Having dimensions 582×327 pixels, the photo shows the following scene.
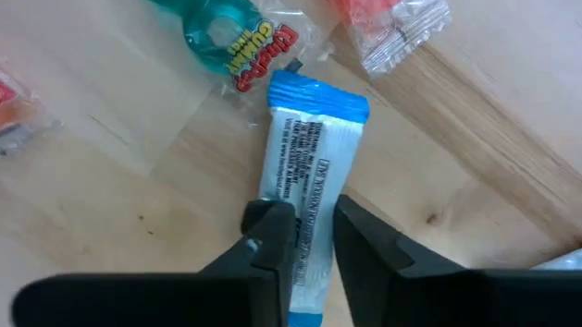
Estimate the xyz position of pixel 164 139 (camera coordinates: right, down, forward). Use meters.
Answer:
(-0.044, -0.008, 0.105)

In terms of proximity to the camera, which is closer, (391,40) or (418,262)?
(418,262)

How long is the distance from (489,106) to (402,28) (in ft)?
0.142

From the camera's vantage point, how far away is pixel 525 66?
4.22 inches

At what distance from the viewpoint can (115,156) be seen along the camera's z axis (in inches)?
4.14

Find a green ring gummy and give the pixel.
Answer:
(221, 38)

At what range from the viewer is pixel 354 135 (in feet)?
0.310

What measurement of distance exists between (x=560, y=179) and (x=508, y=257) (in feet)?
0.119

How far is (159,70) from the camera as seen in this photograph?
10.1cm

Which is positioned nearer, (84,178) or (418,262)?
(418,262)

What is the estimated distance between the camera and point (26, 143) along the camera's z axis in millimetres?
102

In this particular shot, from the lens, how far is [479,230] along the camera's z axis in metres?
0.118

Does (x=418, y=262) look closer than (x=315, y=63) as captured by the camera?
Yes

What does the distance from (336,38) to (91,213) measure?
0.107 meters

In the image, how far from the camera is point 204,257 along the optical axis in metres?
0.114

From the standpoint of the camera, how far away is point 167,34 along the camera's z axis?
99mm

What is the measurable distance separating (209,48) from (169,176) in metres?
0.047

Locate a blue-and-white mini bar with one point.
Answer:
(303,172)

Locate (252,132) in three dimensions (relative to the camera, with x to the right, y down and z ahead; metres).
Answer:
(-0.014, -0.011, 0.106)
